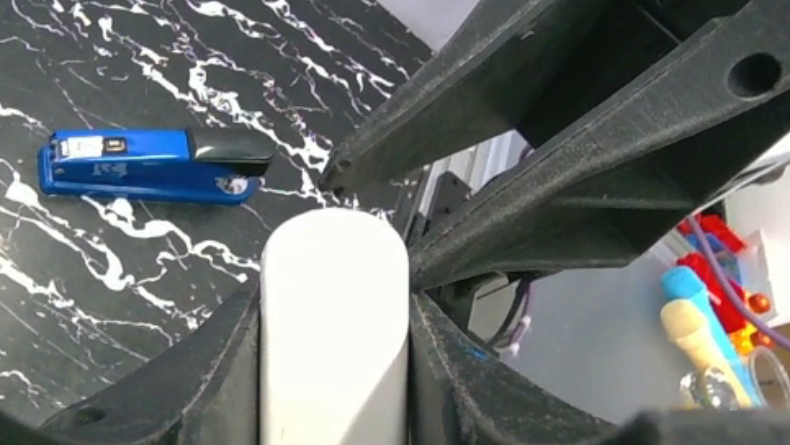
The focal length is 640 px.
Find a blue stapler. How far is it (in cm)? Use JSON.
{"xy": [205, 164], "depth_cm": 43.0}
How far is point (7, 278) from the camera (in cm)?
37.4
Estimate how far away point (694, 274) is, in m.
0.806
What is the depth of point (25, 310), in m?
0.373
